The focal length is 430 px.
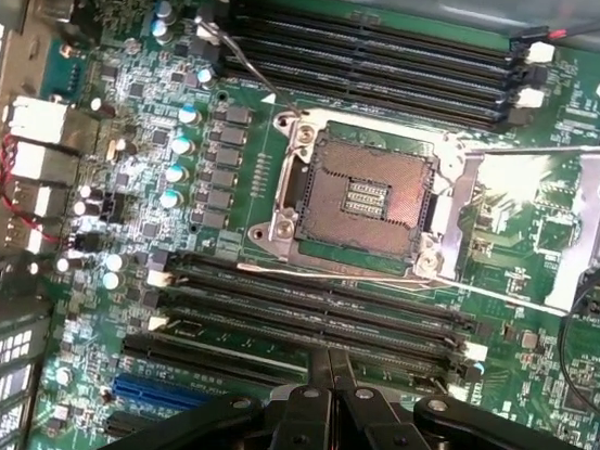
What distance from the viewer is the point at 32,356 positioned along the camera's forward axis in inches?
8.05

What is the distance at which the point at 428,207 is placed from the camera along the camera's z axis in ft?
0.665

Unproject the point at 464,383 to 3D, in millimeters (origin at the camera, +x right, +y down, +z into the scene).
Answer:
(76, 73, 194)

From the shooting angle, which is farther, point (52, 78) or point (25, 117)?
point (52, 78)

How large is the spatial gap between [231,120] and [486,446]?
0.167 meters

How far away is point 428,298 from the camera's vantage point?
0.666 feet

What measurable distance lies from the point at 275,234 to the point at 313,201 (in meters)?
0.024

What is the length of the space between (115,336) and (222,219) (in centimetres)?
8.3

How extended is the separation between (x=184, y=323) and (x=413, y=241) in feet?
0.379

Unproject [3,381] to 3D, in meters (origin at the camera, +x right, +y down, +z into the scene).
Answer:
(-0.136, 0.072, 0.190)

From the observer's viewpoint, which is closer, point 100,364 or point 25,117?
point 25,117

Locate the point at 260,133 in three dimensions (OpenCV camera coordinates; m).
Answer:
(-0.019, -0.044, 0.209)

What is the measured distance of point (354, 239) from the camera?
0.669ft

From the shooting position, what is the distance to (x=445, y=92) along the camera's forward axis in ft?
0.660

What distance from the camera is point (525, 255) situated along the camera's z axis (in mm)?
202

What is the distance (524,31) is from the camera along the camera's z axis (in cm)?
19.6

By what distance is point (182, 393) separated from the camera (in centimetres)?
20.4

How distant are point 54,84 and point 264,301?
0.478 feet

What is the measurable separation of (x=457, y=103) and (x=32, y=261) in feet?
0.728

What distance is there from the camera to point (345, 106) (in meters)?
0.209
